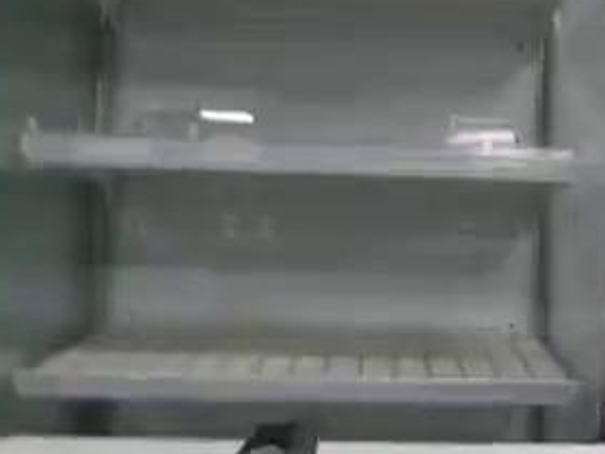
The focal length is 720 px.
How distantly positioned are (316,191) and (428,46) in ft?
1.298

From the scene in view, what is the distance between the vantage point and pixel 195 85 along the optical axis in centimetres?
156.6

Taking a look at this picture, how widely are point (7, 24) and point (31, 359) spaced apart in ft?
1.799

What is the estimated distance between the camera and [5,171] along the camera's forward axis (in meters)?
1.242

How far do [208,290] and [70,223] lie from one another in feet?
0.965

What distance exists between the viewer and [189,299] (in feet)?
5.082

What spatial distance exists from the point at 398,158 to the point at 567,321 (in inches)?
16.53

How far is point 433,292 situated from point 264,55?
2.020ft

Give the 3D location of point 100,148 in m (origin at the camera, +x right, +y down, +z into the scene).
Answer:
(-0.304, -0.120, 1.177)

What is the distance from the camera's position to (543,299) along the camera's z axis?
1.390 m

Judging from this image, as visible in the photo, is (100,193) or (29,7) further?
(100,193)

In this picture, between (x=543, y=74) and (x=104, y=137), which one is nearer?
(x=104, y=137)

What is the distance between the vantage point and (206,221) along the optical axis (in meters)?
1.539

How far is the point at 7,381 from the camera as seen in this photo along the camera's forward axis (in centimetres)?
120.8

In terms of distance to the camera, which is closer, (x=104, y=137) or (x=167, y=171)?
(x=104, y=137)

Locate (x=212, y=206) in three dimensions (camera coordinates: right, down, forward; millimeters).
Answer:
(-177, -41, 1537)

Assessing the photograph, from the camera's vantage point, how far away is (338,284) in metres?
1.518

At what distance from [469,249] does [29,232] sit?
0.834 meters

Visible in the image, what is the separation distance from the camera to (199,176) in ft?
5.056

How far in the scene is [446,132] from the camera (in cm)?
153.1

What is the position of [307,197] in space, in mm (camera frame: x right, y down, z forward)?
(18, -60, 1516)
